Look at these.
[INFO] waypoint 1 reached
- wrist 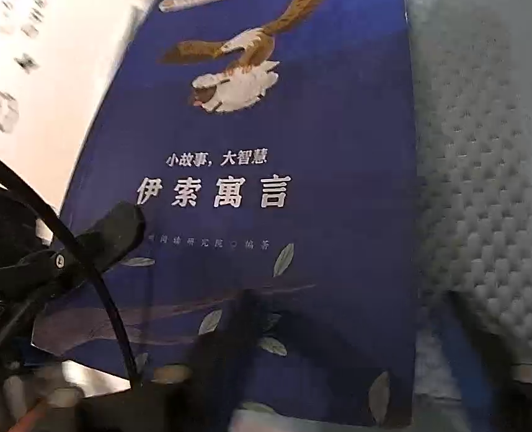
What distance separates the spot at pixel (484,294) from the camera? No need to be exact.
About 10 cm.
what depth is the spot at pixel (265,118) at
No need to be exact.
About 16 cm.
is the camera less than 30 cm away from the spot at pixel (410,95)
Yes.
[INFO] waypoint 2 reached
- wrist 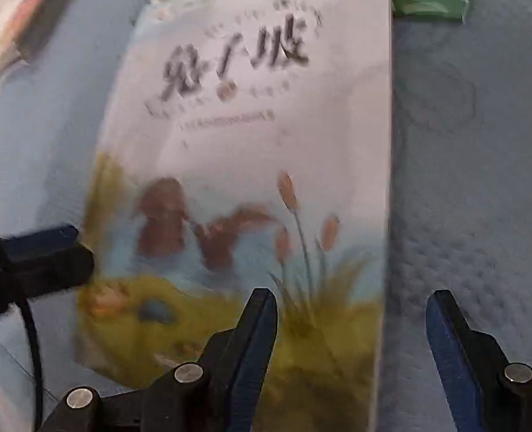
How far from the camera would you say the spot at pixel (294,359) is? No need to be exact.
About 13 cm.
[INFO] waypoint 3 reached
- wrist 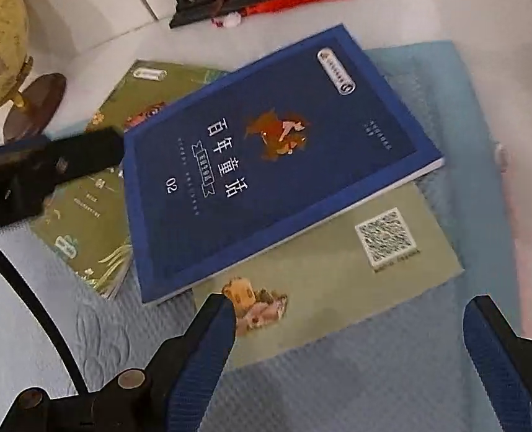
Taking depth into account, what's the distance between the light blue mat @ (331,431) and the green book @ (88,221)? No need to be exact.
About 26 cm.
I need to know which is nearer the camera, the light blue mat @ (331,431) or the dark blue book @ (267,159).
The light blue mat.
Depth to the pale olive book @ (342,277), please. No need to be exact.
About 22 cm.
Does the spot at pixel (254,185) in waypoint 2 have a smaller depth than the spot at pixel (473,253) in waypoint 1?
No.
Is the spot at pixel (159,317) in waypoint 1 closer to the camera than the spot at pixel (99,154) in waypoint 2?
Yes.
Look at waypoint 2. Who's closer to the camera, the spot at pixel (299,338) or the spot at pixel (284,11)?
The spot at pixel (299,338).
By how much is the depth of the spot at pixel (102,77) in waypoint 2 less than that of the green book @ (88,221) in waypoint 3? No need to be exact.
8 cm.
